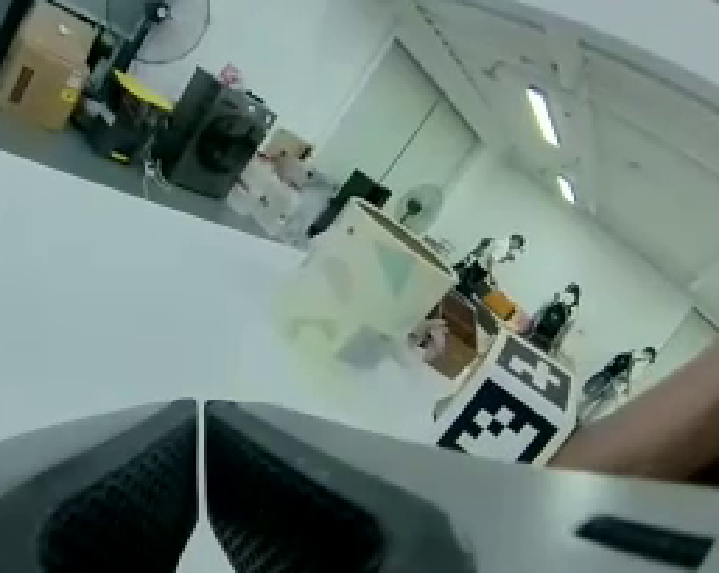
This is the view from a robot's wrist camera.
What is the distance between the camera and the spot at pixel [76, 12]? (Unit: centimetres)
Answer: 227.2 centimetres or so.
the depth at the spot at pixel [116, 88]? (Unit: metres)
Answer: Looks like 2.157 metres.
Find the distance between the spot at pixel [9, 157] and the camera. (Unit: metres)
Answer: Roughly 0.376 metres from the viewpoint.
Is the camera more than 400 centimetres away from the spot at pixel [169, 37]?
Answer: no
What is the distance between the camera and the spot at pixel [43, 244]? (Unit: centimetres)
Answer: Somewhere near 33.1 centimetres.
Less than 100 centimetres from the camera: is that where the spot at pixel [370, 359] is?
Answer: yes
